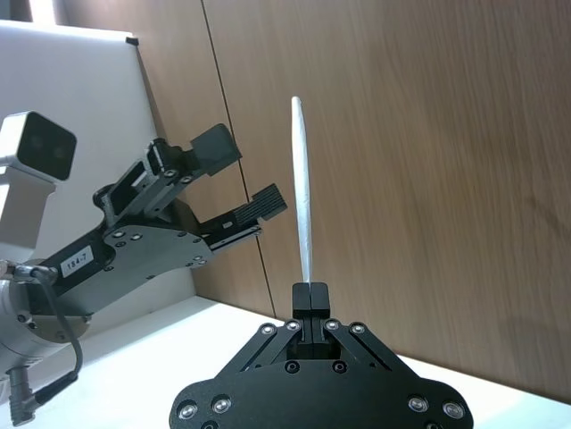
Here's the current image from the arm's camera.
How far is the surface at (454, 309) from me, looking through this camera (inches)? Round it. 14
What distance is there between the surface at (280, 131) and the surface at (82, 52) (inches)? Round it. 22
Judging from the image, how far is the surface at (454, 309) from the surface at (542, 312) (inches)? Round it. 3
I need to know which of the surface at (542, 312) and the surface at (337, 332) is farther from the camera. surface at (542, 312)
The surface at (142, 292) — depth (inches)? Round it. 32
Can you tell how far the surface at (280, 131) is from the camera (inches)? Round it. 19
